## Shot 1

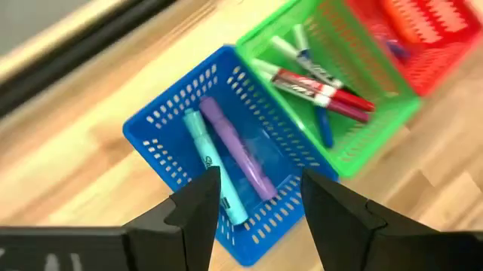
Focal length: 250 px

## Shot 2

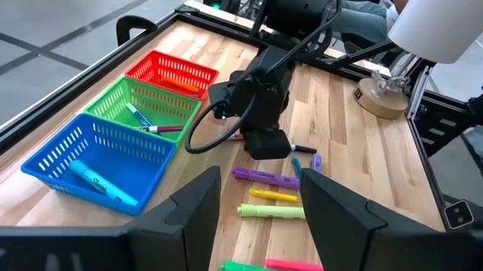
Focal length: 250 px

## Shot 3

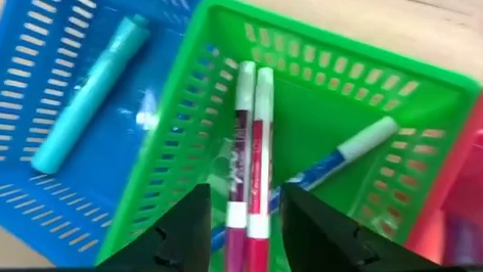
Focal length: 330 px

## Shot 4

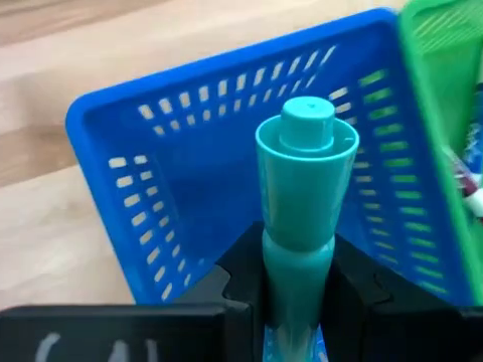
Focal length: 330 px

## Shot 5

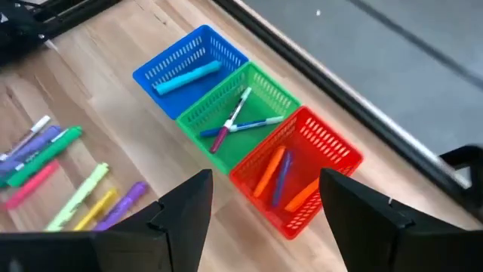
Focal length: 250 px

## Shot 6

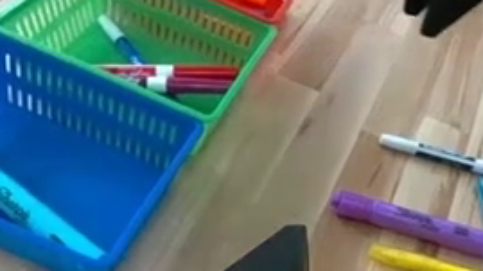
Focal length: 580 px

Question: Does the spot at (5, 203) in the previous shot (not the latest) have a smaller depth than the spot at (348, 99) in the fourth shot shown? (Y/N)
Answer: N.

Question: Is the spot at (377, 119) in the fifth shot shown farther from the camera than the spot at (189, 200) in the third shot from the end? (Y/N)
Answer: Y.

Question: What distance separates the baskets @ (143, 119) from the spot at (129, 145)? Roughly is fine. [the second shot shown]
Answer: 72 mm.

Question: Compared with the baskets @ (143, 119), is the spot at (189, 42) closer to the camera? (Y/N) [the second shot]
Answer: N.

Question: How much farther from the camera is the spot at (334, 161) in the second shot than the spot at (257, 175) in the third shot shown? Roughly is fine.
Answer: 330 mm.

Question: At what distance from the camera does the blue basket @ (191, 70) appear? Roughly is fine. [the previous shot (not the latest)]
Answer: 445 mm.

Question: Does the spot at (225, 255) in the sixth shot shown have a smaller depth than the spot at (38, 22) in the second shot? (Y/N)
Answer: Y.

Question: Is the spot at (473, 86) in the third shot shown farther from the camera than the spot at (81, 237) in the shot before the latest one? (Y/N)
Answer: Y.

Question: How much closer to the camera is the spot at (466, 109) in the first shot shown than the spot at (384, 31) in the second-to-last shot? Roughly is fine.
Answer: 1280 mm.

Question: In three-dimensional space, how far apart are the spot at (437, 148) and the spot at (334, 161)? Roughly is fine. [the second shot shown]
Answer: 582 mm.

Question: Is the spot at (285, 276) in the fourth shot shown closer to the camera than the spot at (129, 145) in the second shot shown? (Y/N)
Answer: Y.

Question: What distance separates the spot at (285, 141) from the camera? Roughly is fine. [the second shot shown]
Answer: 383 mm.

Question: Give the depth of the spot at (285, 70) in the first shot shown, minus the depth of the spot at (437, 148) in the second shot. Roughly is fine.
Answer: -578 mm.

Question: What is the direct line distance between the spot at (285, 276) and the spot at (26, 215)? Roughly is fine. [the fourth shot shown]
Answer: 133 mm.

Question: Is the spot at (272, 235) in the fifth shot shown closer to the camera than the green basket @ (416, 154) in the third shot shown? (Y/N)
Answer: N.

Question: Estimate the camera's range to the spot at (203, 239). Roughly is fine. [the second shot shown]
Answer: 75 mm.

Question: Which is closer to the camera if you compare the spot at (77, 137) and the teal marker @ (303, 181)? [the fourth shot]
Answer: The teal marker @ (303, 181).

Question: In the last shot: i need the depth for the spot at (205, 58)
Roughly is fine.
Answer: 479 mm.

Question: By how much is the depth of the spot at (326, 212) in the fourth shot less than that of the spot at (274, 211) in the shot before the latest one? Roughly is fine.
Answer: 290 mm.

